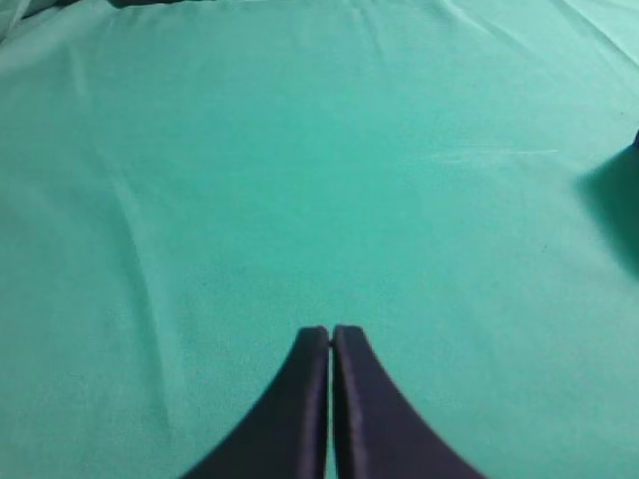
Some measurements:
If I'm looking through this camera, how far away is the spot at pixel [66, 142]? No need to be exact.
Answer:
Approximately 42 cm.
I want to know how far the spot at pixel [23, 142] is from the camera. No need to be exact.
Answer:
Estimated at 42 cm.
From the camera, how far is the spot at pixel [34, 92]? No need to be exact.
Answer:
Around 47 cm.
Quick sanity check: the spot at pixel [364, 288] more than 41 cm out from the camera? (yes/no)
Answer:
no
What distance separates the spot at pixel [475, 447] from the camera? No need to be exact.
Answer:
24 cm.
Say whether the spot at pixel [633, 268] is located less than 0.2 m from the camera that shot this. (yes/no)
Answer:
no
